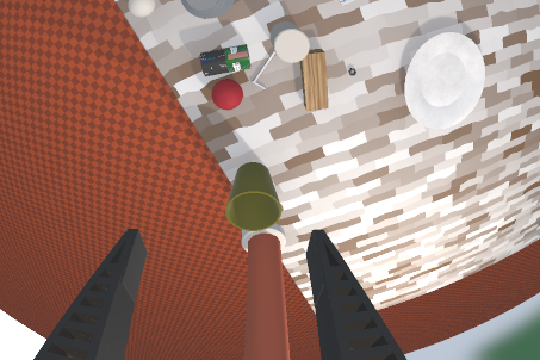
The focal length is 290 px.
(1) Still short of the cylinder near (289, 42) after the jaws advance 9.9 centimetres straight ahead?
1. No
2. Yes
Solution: 2. Yes
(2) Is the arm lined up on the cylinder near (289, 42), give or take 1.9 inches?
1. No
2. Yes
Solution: 1. No
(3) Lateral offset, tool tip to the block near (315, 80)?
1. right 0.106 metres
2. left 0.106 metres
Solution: 1. right 0.106 metres
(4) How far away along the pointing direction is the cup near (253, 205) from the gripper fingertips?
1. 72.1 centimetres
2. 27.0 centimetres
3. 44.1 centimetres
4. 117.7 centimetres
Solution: 2. 27.0 centimetres
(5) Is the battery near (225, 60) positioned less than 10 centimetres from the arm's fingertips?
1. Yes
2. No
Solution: 2. No
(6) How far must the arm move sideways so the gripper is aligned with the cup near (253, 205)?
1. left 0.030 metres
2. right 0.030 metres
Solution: 2. right 0.030 metres
